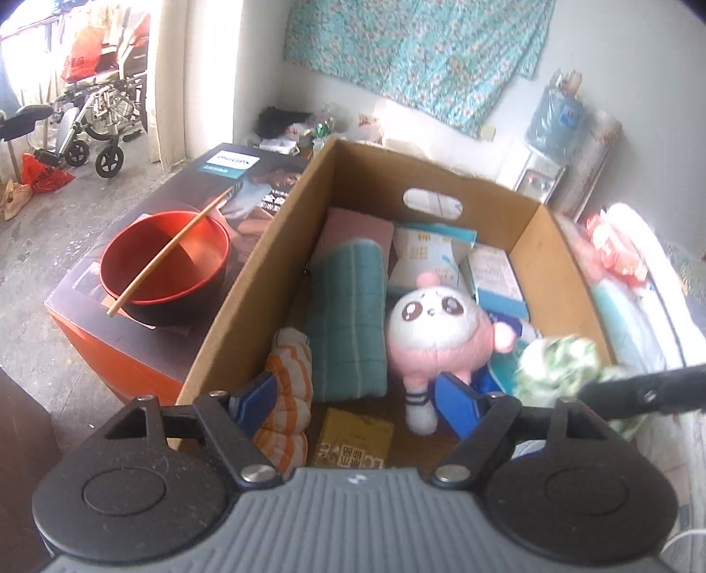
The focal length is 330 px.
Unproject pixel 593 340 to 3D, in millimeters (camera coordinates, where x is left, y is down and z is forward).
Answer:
(-204, 32, 230)

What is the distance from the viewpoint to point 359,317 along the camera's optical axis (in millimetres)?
261

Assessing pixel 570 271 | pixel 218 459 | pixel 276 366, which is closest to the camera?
pixel 218 459

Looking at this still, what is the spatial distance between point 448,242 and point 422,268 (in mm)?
51

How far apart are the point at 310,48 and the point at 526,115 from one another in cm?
128.9

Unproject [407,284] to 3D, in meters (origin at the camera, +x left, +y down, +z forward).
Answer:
(-0.053, -0.020, 0.342)

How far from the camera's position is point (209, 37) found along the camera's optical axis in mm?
971

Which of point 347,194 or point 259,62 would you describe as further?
point 259,62

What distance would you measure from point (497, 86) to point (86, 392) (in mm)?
2219

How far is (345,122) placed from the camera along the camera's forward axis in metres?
1.73

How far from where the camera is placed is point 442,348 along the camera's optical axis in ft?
0.79

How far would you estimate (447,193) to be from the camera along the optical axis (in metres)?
0.39

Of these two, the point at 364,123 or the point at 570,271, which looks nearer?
the point at 570,271

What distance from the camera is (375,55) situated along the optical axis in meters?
1.43

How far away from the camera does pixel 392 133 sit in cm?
177.5

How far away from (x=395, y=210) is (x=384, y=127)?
5.299 feet

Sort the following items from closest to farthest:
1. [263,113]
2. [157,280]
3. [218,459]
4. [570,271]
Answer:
[218,459] < [570,271] < [157,280] < [263,113]

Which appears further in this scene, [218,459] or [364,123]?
[364,123]

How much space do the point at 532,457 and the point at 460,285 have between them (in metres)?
0.29

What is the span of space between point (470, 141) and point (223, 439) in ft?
6.75

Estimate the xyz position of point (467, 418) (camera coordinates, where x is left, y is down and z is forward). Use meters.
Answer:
(-0.040, 0.041, 0.108)

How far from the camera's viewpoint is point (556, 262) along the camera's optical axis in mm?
314

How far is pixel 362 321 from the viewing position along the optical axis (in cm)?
25.9
